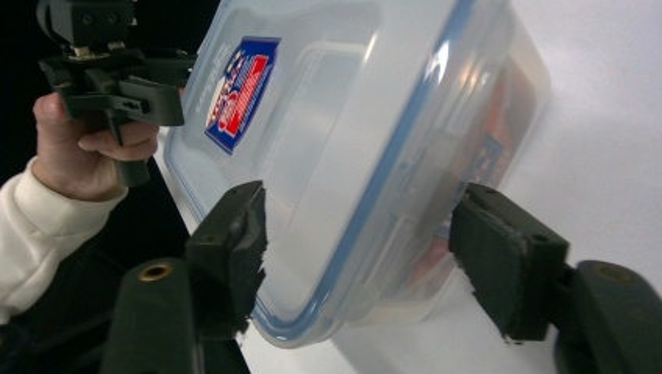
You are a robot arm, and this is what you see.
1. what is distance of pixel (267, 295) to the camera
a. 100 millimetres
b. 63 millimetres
a.
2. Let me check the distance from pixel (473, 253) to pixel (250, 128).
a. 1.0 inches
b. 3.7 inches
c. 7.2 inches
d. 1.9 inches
b.
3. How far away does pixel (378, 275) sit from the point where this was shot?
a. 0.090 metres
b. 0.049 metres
a.
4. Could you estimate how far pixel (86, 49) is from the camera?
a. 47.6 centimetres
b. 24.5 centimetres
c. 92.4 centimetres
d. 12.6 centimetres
b.
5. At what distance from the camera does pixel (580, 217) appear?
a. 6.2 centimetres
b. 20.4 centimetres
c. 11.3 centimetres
c.
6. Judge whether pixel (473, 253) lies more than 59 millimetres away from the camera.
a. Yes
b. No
a.
